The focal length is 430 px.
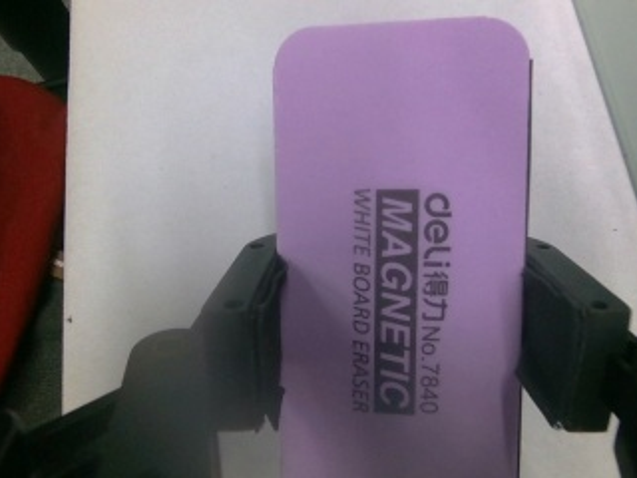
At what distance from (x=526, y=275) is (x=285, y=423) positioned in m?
0.06

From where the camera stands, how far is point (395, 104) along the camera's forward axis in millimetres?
82

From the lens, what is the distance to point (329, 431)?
8.9 centimetres

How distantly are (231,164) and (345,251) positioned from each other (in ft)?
0.26

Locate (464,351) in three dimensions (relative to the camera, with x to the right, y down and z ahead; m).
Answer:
(0.029, 0.022, 0.083)

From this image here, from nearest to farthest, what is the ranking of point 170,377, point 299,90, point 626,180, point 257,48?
point 170,377 → point 299,90 → point 626,180 → point 257,48

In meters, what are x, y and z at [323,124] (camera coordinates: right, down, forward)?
(0.001, -0.023, 0.085)

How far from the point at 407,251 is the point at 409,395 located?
2.9 cm

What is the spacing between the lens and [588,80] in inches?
5.63

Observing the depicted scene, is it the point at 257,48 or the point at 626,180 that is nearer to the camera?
the point at 626,180

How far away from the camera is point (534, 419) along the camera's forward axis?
119 millimetres

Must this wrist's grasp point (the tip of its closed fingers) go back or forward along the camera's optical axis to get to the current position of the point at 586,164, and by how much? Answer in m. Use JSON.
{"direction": "forward", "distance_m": 0.025}

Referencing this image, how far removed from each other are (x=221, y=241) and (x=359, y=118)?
7.7cm

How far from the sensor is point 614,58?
0.444ft

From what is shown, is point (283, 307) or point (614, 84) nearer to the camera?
point (283, 307)

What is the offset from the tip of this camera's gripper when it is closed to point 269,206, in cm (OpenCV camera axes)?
(-3.4, -1.7, 3.5)

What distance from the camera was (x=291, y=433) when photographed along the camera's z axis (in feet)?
0.30

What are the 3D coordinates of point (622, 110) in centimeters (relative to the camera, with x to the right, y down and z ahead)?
(10.0, -4.2, 13.3)

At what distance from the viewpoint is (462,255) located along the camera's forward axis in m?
0.08

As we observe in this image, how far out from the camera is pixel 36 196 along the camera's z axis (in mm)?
256

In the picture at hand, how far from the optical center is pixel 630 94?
0.428 ft

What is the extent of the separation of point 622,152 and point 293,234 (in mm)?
118

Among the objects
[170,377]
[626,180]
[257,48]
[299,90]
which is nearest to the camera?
[170,377]

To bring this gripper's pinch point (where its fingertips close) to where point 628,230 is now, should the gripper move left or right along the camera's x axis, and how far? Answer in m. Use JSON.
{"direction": "right", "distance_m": 0.080}

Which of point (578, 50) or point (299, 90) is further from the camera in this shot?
point (578, 50)

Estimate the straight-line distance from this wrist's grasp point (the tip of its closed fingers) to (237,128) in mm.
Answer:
78

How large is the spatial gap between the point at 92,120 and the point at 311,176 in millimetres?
115
